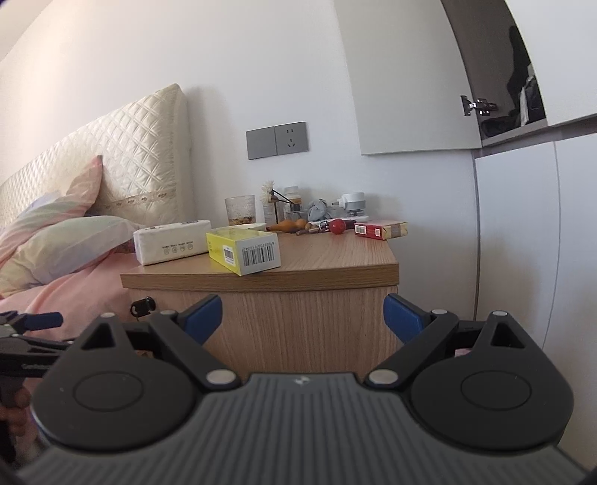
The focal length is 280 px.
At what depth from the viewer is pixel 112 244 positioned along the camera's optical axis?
485mm

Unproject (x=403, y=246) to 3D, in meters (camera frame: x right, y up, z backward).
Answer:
(0.273, -0.041, -0.722)

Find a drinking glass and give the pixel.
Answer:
(241, 211)

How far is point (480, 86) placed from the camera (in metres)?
0.584

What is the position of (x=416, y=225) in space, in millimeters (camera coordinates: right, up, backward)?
(308, 16, -707)

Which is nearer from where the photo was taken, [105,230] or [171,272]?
[171,272]

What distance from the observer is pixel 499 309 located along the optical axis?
1.811ft

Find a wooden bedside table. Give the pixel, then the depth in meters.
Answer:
(336, 263), 0.309 meters

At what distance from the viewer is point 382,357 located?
0.298 meters

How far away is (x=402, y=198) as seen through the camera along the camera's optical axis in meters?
0.704

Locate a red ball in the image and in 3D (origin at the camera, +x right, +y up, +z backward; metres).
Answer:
(338,226), at (0.066, 0.009, -0.514)

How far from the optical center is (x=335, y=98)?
69.4cm

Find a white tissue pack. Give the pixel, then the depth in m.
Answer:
(172, 243), 0.421 m

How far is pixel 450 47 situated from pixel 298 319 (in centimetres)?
80.6

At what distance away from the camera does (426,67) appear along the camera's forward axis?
2.000 ft

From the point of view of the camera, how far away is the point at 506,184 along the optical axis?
49.1 cm

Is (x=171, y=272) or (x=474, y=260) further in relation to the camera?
(x=474, y=260)

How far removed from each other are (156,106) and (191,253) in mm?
519

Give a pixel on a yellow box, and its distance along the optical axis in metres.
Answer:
(244,250), 0.292 metres

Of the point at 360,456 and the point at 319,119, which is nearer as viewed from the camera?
the point at 360,456

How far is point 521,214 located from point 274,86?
70.9cm

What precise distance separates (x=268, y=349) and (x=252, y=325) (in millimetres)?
37
